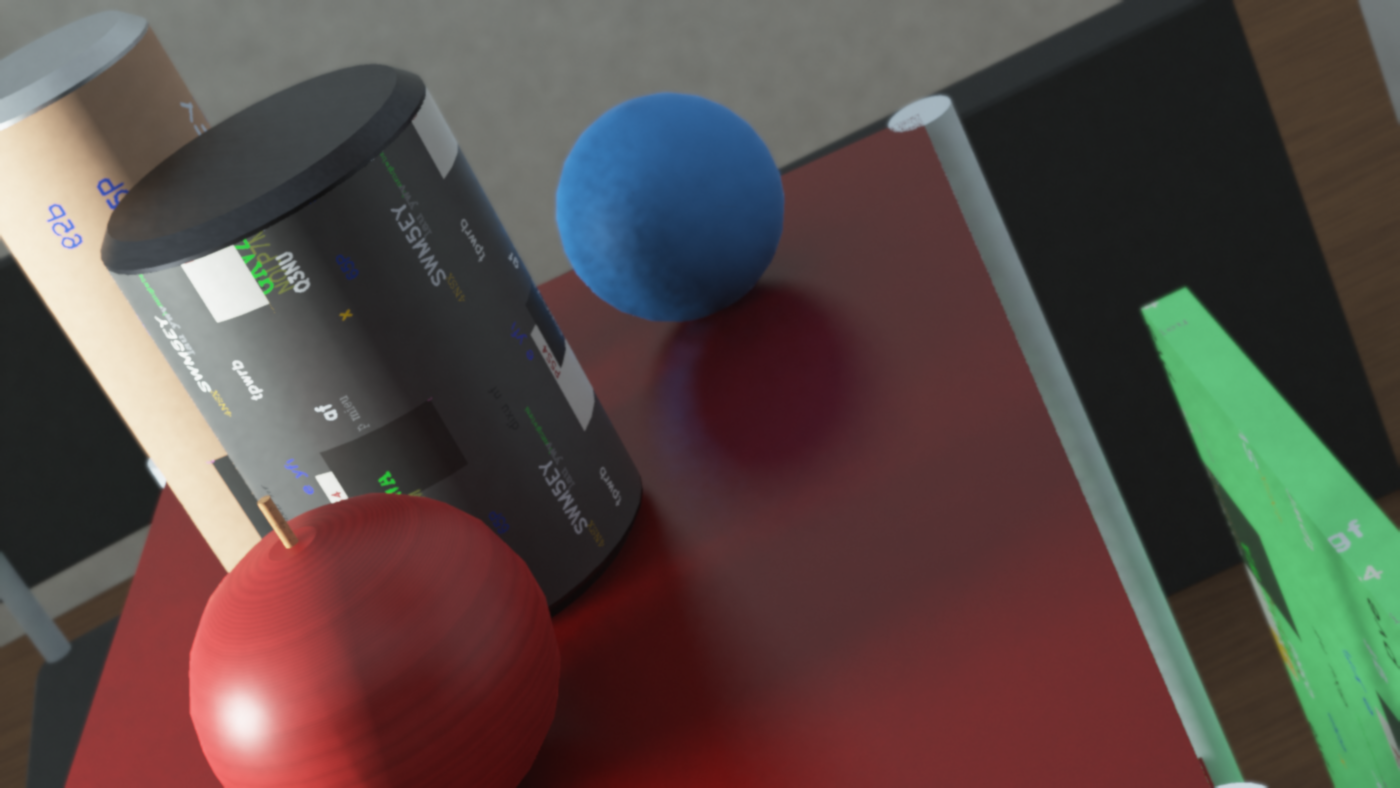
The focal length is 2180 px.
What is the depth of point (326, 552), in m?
0.385
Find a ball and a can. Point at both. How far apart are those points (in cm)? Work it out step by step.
Ball: pixel (670, 207), depth ≈ 51.3 cm
Can: pixel (371, 323), depth ≈ 42.0 cm
Difference across the image ≈ 6.4 cm
Depth difference = 51.3 − 42.0 = 9.3 cm
Total distance = √(difference across the image² + depth difference²) = √(6.4² + 9.3²) = 11.3 cm
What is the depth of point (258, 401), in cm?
42.8
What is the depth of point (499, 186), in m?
3.414
